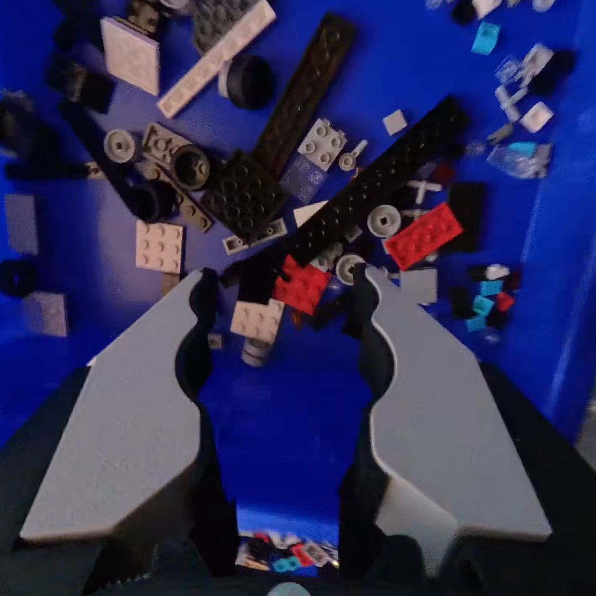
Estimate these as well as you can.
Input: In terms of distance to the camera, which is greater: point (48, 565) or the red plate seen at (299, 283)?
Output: red plate seen at (299, 283)
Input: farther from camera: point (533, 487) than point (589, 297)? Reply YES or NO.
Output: NO.
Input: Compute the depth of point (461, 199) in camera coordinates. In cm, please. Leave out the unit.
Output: 20.1
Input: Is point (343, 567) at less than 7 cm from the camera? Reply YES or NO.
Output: NO.
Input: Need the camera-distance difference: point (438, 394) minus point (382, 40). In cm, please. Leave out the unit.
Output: -10.8
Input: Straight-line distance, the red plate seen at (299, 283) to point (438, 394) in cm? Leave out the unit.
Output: 13.5
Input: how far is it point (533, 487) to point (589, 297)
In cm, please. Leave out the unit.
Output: 12.3
